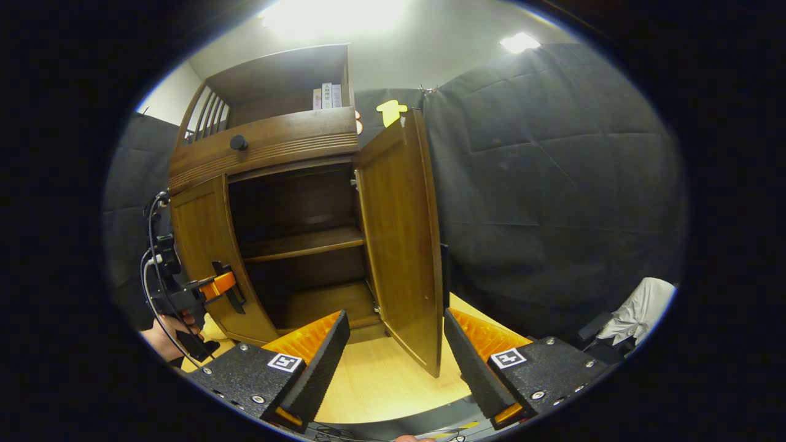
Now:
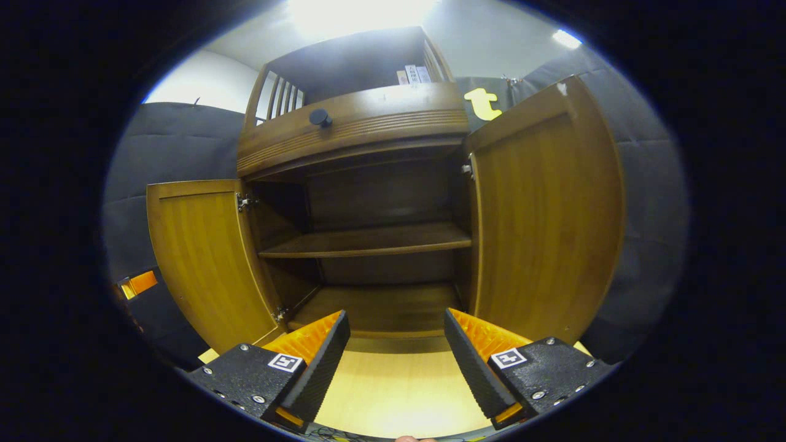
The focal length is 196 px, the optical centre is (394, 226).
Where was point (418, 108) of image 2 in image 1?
[317, 133]
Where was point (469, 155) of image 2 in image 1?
[354, 171]
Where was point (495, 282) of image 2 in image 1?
[383, 271]
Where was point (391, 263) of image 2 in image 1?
[307, 268]
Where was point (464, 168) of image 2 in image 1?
[351, 182]
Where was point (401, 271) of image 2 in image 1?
[317, 275]
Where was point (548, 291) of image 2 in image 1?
[410, 271]
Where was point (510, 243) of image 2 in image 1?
[383, 239]
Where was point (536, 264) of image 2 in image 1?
[399, 252]
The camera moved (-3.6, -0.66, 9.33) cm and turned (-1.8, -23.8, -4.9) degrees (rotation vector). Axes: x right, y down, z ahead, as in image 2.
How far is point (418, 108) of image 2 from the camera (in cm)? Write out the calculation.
In image 1: (317, 133)
Lens distortion: too large to triangulate
Depth ≈ 30.7 cm
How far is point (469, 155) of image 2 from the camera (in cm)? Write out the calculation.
In image 1: (354, 171)
Lens distortion: too large to triangulate
Depth ≈ 31.1 cm
